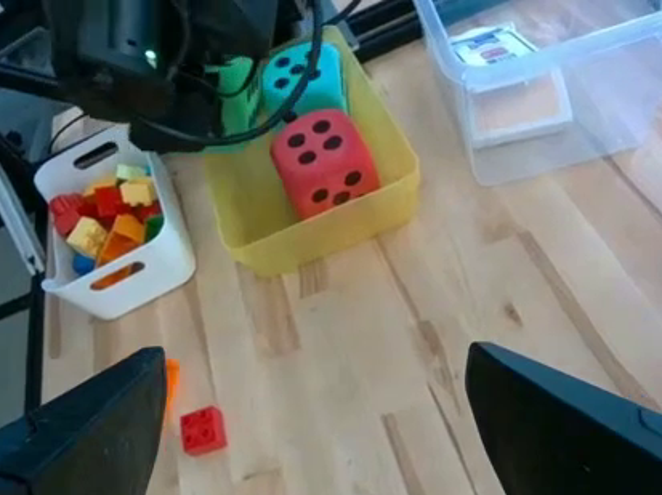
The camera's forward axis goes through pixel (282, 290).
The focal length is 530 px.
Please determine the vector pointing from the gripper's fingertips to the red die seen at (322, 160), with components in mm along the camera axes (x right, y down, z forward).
(27, -127, 345)
